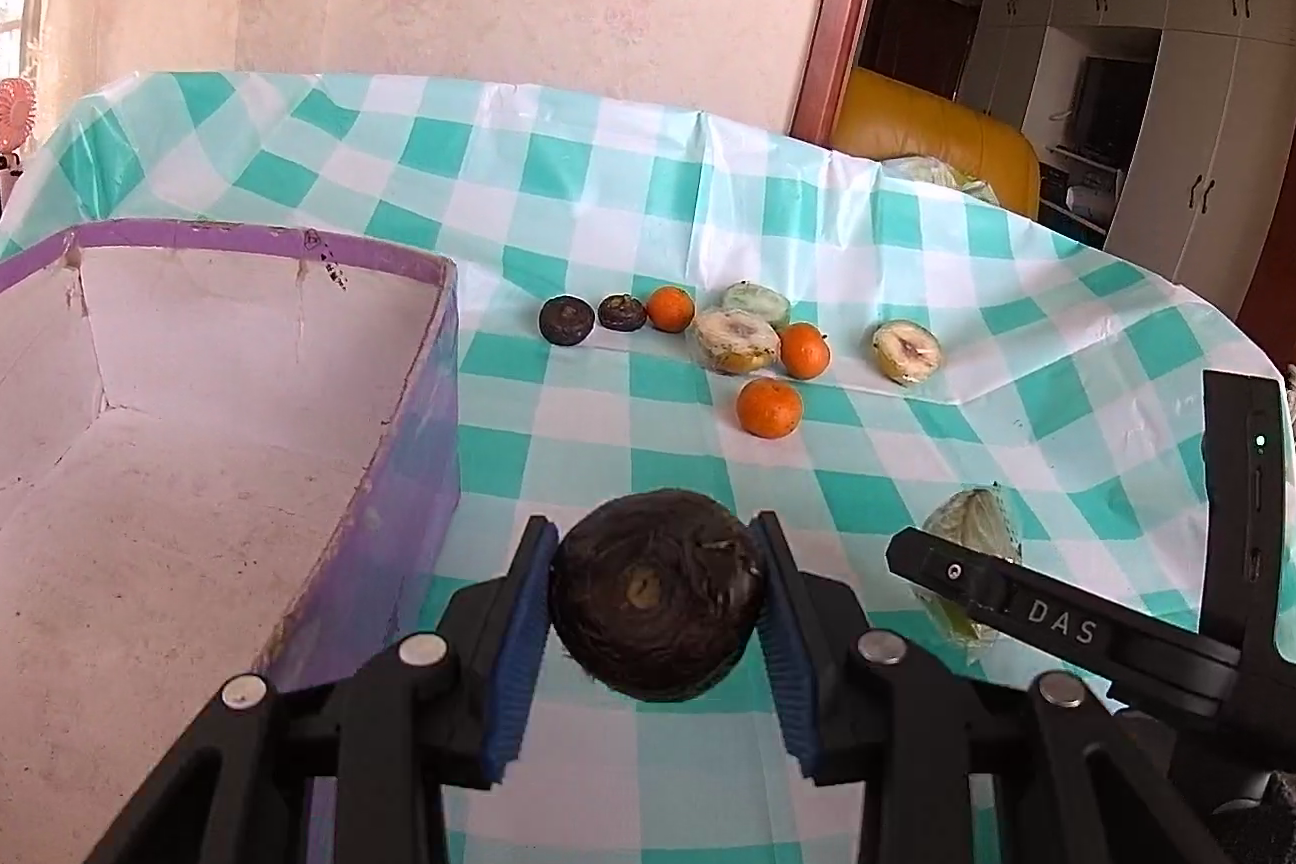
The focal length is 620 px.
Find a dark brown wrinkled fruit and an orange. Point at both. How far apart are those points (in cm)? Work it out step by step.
Dark brown wrinkled fruit: at (655, 597), depth ≈ 10.0 cm
Orange: at (766, 407), depth ≈ 37.4 cm
Offset in the image plane ≈ 7.1 cm
Depth offset = 37.4 - 10.0 = 27.4 cm
Total distance = sqrt(offset in the image plane^2 + depth offset^2) = sqrt(7.1^2 + 27.4^2) = 28.3 cm
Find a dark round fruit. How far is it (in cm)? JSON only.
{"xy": [566, 322], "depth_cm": 43.5}
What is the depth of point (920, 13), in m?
3.65
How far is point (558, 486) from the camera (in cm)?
31.2
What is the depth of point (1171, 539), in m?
0.34
